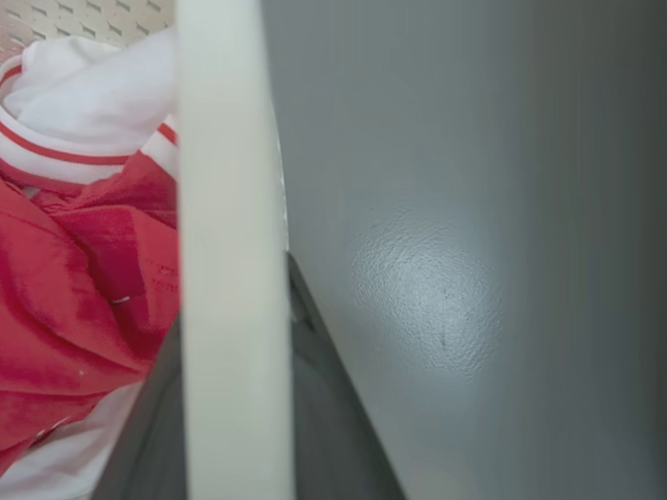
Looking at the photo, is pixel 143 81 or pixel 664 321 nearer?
pixel 143 81

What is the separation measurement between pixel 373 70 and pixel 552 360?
0.19 m

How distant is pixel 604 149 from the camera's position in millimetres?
281

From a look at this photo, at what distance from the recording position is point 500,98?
0.29m

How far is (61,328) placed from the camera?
150mm

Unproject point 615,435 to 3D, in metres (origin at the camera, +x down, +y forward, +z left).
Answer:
(0.093, 0.272, -0.139)

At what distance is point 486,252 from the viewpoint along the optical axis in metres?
0.28

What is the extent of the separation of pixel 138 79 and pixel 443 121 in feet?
0.62

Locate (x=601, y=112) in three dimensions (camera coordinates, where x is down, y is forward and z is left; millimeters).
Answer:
(-75, 282, -143)

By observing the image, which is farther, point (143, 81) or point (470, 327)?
point (470, 327)

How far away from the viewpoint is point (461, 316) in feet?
0.93

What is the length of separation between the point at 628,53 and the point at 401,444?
247mm

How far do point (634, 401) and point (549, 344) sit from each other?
4.6 centimetres

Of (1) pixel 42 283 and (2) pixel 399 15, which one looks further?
(2) pixel 399 15

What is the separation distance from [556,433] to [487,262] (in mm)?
94

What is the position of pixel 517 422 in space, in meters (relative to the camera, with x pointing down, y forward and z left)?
(0.091, 0.277, -0.095)

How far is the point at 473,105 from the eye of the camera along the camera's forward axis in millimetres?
288

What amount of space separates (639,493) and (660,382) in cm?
5.6

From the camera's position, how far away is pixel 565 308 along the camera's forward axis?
0.911 ft

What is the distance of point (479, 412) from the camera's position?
279 mm

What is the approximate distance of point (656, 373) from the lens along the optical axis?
0.885ft
